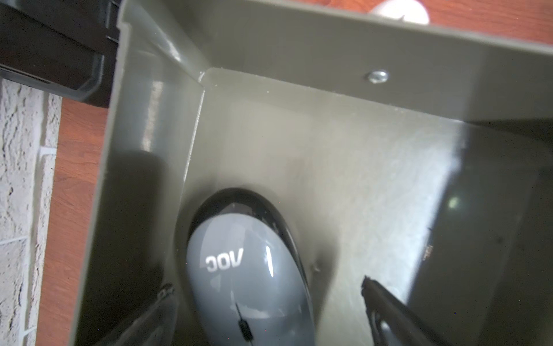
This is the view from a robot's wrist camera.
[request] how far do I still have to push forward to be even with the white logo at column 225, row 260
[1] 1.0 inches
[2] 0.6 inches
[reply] [1]
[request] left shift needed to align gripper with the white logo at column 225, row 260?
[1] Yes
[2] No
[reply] [1]
